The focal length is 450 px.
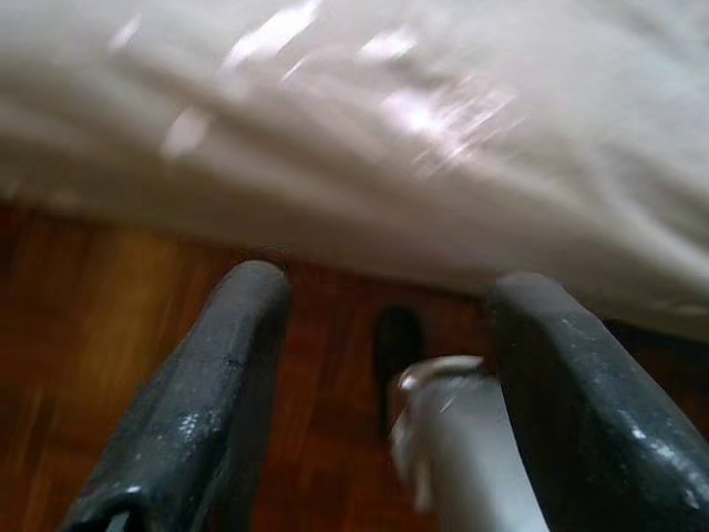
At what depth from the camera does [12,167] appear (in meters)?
0.301

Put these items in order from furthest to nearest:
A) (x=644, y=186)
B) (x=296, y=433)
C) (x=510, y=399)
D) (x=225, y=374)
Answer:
(x=296, y=433) → (x=644, y=186) → (x=510, y=399) → (x=225, y=374)

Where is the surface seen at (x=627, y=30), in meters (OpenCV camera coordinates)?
(0.154, -0.135, 0.251)

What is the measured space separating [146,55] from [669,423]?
30.0 centimetres

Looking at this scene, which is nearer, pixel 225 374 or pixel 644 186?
pixel 225 374

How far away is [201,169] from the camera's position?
0.894ft

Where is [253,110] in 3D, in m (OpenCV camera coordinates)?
(-0.060, -0.091, 0.259)

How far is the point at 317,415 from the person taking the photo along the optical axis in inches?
27.41

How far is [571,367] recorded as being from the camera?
66 mm

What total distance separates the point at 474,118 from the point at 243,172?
5.48 inches

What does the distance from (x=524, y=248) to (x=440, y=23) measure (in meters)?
0.140

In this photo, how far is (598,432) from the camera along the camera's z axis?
59 millimetres

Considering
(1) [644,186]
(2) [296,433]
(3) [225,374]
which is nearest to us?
(3) [225,374]

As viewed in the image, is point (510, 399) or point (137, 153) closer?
point (510, 399)

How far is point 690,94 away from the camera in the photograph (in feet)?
0.811

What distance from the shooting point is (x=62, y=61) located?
26.3 cm

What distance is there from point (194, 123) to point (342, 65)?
94mm

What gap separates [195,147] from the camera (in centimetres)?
26.8

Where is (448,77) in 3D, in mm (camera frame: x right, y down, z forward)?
(52, -109, 253)

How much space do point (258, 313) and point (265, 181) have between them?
20.6cm

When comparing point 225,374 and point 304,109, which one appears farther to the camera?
point 304,109

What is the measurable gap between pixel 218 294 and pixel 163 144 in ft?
0.727

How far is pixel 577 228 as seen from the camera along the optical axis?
254mm
